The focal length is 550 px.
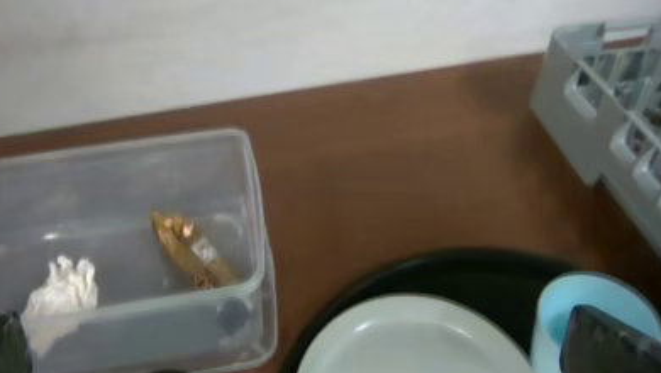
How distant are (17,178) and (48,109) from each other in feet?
0.641

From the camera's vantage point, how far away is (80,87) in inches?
26.46

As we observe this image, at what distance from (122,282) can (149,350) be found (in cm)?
11.3

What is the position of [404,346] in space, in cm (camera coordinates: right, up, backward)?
(6.0, -13.2, -47.1)

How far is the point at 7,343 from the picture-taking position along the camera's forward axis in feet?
0.289

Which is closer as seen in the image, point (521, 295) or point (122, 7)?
point (521, 295)

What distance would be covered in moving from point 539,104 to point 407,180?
209 millimetres

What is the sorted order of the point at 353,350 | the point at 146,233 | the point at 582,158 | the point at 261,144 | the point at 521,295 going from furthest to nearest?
the point at 261,144 → the point at 582,158 → the point at 146,233 → the point at 521,295 → the point at 353,350

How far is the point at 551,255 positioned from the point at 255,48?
0.419m

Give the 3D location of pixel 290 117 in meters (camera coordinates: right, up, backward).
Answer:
(-0.052, 0.090, -0.707)

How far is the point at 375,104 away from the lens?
0.723 metres

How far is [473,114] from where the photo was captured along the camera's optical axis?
704 millimetres

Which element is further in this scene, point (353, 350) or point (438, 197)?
point (438, 197)

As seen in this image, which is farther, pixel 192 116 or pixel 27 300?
pixel 192 116

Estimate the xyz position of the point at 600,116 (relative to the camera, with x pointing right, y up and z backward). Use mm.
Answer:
(276, 73, -572)

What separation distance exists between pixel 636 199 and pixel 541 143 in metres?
0.147

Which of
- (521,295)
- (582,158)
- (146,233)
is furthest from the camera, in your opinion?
(582,158)

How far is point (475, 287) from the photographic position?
1.690 feet

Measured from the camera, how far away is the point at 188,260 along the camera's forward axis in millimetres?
516

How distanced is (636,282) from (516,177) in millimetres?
158

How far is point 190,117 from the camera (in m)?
0.712

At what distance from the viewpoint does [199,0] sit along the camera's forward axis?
24.91 inches

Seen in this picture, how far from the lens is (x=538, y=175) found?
62.1 cm
